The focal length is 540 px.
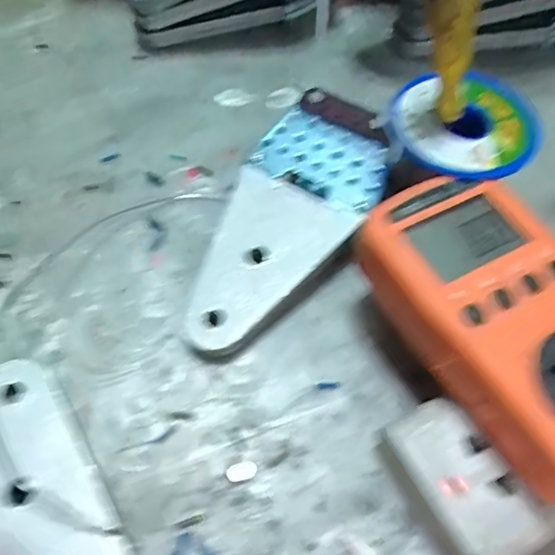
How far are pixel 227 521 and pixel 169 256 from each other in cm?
12.7

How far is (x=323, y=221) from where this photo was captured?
0.260 metres

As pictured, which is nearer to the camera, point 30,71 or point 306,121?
point 306,121

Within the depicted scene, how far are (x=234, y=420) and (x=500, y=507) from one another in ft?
0.353

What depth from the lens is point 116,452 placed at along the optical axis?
223mm

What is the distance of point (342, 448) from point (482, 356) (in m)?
0.075

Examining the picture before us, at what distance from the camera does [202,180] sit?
297mm

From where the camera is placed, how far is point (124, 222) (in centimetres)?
28.1

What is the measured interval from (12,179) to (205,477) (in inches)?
7.57

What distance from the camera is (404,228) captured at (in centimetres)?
21.4

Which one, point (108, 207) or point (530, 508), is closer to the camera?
point (530, 508)

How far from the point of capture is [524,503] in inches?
7.57

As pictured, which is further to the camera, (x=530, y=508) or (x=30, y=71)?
(x=30, y=71)

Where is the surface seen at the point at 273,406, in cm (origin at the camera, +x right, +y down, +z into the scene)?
(-0.2, 5.7, 23.6)

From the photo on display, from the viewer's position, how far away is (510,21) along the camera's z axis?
1.099 ft

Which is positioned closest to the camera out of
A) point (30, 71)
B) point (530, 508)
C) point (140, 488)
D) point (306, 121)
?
point (530, 508)

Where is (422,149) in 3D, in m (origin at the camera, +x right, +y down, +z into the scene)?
(0.063, -0.056, 0.234)

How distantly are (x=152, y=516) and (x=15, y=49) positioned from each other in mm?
299

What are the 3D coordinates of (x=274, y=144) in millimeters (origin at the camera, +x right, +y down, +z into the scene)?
(-1, -68, 277)

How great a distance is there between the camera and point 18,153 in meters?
0.303

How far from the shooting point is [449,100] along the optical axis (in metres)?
0.231

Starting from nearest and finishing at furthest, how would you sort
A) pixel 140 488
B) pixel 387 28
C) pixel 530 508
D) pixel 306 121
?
pixel 530 508
pixel 140 488
pixel 306 121
pixel 387 28

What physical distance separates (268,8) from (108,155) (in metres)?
0.145
